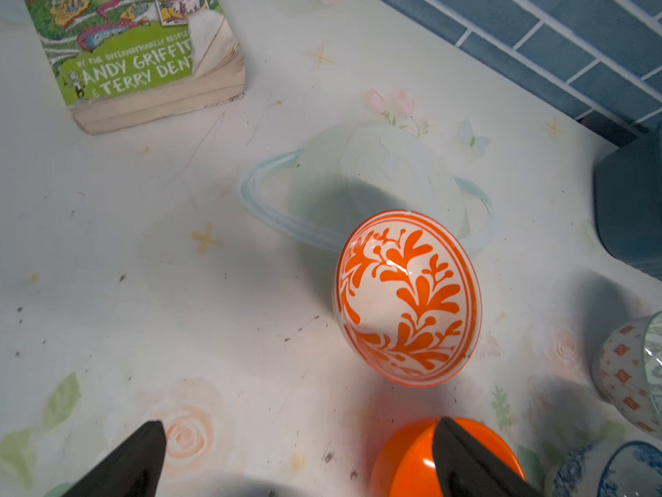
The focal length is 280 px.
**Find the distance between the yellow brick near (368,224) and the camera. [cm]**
not in the image

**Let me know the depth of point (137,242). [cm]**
19.0 cm

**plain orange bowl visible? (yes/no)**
yes

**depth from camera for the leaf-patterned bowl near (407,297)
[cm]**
24.6 cm

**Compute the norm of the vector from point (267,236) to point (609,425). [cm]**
40.2 cm

